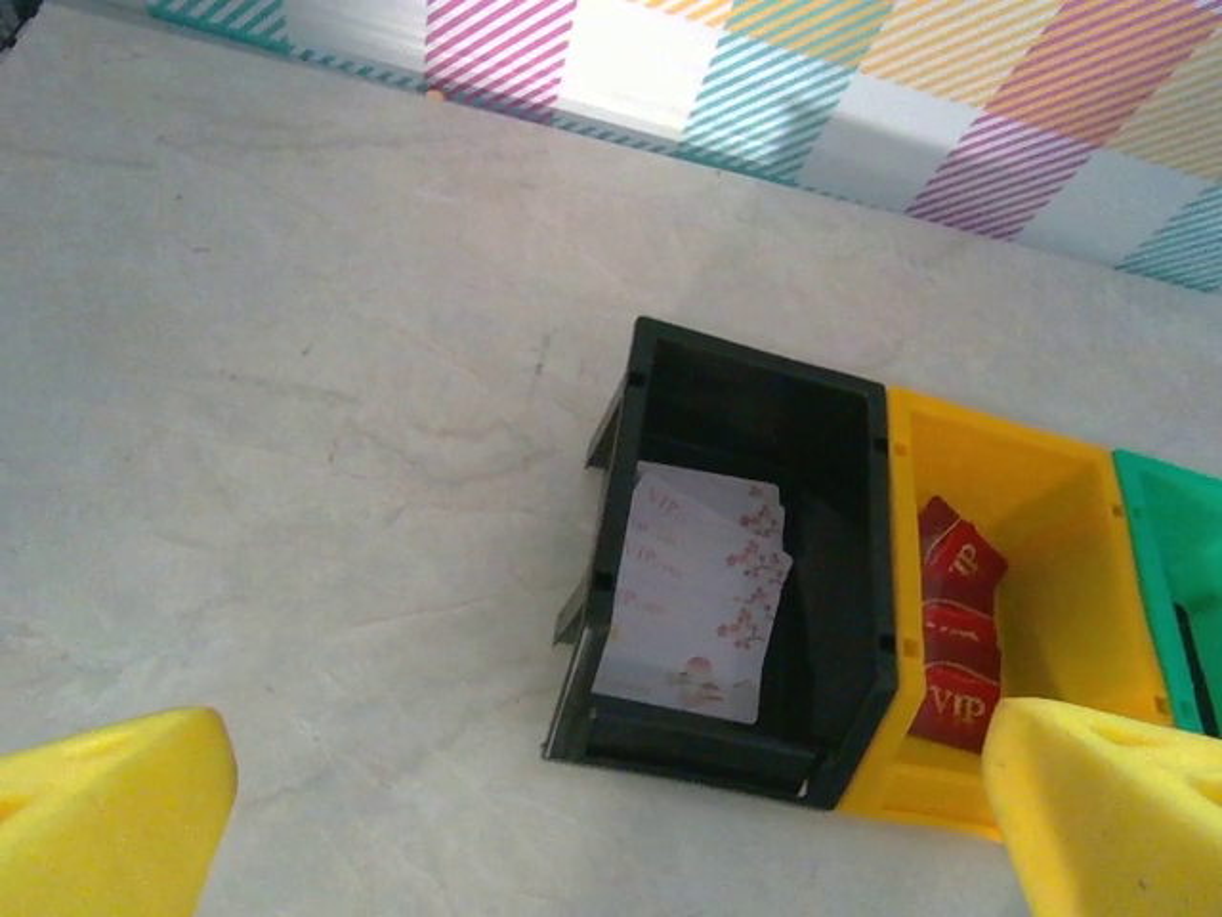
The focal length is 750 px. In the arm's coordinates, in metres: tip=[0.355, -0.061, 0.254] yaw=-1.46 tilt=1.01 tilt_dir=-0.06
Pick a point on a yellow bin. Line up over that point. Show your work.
Yellow bin: pixel (1041, 491)
Spot straight below the gripper: (447, 849)
Gap right in the picture ~ 0.271 m
Gap up in the picture ~ 0.157 m
Picture right, in the arm's axes = (cos(yaw), sin(yaw)) = (cos(-1.46), sin(-1.46)) = (0.111, -0.994)
Picture up, in the arm's axes = (-sin(yaw), cos(yaw)) = (0.994, 0.111)
Move = gap right * picture right + gap up * picture up = 0.271 * (0.111, -0.994) + 0.157 * (0.994, 0.111) = (0.186, -0.252) m
Goal = tip + move = (0.355, -0.061) + (0.186, -0.252) = (0.541, -0.313) m
Length of the move = sqrt(0.186**2 + (-0.252)**2) = 0.313 m
Lined up before the move (within 0.02 m)? 0.313 >= 0.02, so no
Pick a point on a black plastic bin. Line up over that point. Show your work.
Black plastic bin: pixel (701, 402)
Spot straight below the gripper: (447, 849)
Gap right in the picture ~ 0.097 m
Gap up in the picture ~ 0.188 m
Picture right, in the arm's axes = (cos(yaw), sin(yaw)) = (cos(-1.46), sin(-1.46)) = (0.111, -0.994)
Picture up, in the arm's axes = (-sin(yaw), cos(yaw)) = (0.994, 0.111)
Move = gap right * picture right + gap up * picture up = 0.097 * (0.111, -0.994) + 0.188 * (0.994, 0.111) = (0.198, -0.076) m
Goal = tip + move = (0.355, -0.061) + (0.198, -0.076) = (0.553, -0.137) m
Length of the move = sqrt(0.198**2 + (-0.076)**2) = 0.212 m
Lined up before the move (within 0.02 m)? 0.212 >= 0.02, so no
